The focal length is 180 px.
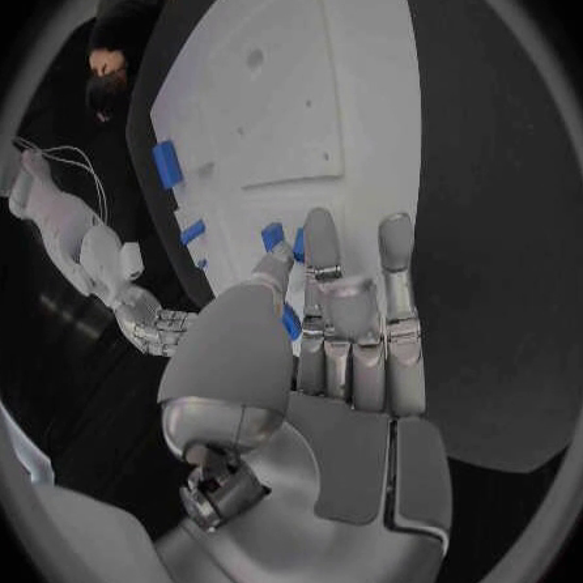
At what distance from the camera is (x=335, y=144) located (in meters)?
0.098

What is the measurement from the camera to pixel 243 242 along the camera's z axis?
21.9cm

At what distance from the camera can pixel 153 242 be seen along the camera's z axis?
2.130 feet

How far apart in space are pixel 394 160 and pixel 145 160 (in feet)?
1.749

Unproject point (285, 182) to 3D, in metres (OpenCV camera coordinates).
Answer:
(-0.005, -0.074, 0.141)

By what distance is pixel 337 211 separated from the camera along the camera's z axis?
12.6cm

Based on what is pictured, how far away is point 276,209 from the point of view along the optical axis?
16.1 cm

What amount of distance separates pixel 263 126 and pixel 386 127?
0.090 meters

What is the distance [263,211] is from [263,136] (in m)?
0.061

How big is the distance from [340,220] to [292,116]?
70 mm

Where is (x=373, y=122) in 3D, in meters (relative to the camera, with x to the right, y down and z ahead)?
(0.048, -0.080, 0.081)

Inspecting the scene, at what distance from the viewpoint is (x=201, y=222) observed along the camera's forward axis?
9.23 inches

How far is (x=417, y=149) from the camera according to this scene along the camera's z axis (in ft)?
0.244

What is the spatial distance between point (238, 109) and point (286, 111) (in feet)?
0.174

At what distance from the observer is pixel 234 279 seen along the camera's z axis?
285mm

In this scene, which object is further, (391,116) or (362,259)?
(362,259)

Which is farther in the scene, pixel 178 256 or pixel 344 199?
pixel 178 256

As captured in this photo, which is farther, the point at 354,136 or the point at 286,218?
the point at 286,218

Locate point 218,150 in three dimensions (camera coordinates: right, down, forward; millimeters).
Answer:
(-79, -122, 164)

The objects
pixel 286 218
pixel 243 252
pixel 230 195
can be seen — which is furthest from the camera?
pixel 243 252

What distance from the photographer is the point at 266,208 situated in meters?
0.169

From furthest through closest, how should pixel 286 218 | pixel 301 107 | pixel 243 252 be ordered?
pixel 243 252
pixel 286 218
pixel 301 107
